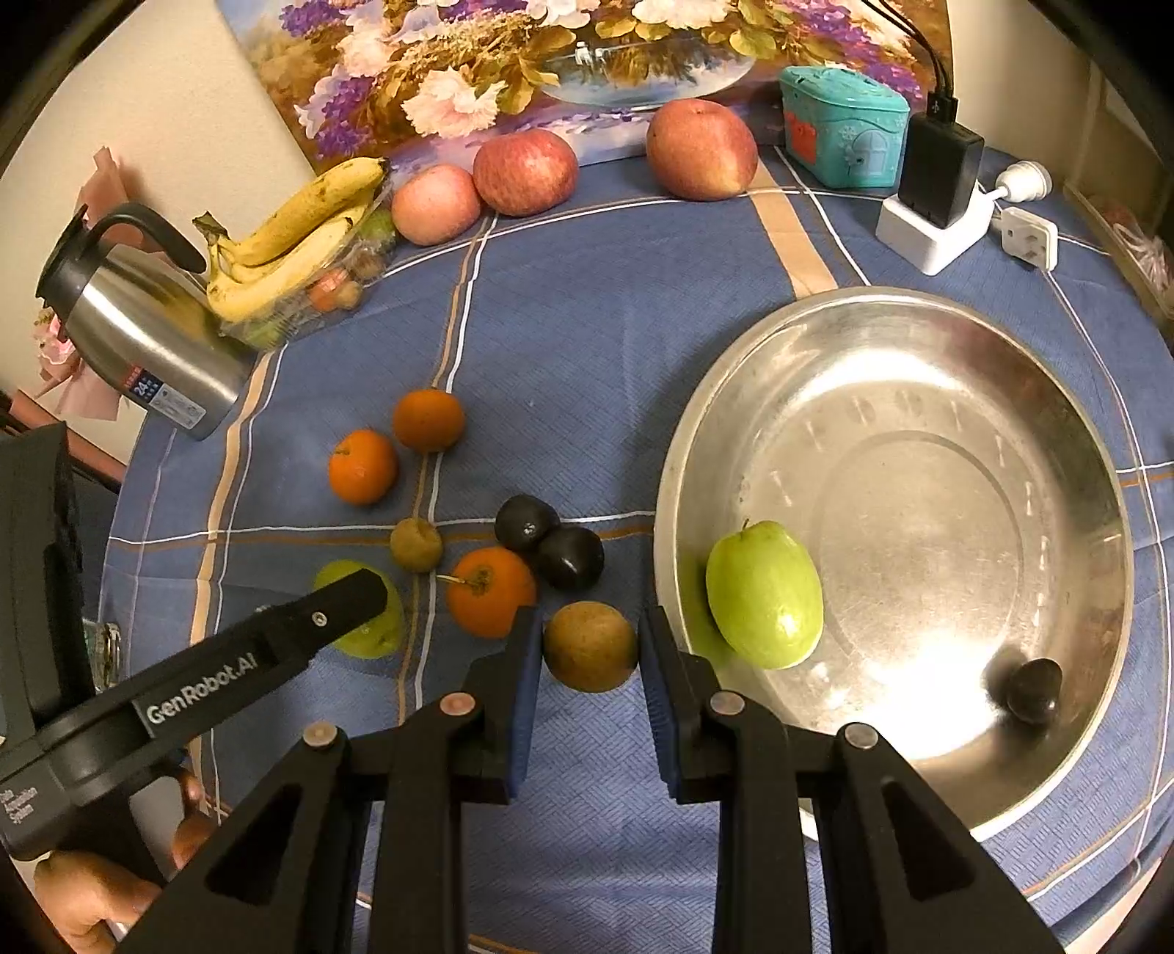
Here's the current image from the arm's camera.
### Pushing the dark round fruit at pixel column 527, row 518 in a straight line until it touches the green fruit at pixel column 764, row 591: which way does the dark round fruit at pixel column 527, row 518 travel in the camera's view, right or left? Answer in JSON.
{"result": "right"}

### Which way should the wrist shift in the image, right or left, to go from hovering above the dark round fruit at pixel column 527, row 518 to hovering above the green fruit at pixel column 764, row 591? Answer in JSON.
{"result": "right"}

